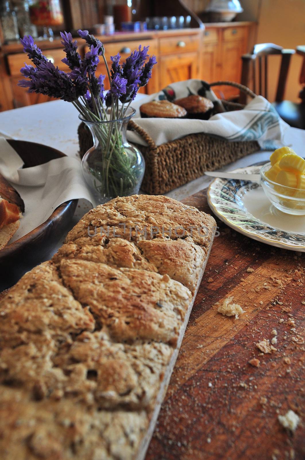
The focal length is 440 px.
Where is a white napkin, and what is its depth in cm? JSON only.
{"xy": [218, 124], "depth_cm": 84.0}
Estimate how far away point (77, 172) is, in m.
0.733
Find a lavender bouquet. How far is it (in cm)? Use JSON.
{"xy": [96, 107], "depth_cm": 65.4}
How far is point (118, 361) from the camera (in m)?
0.435
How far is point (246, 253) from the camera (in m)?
0.642
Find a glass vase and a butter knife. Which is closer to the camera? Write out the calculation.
Glass vase: pixel (112, 160), depth ≈ 69.0 cm
Butter knife: pixel (234, 176), depth ≈ 76.9 cm
Depths: 69.0 < 76.9
Closer: glass vase
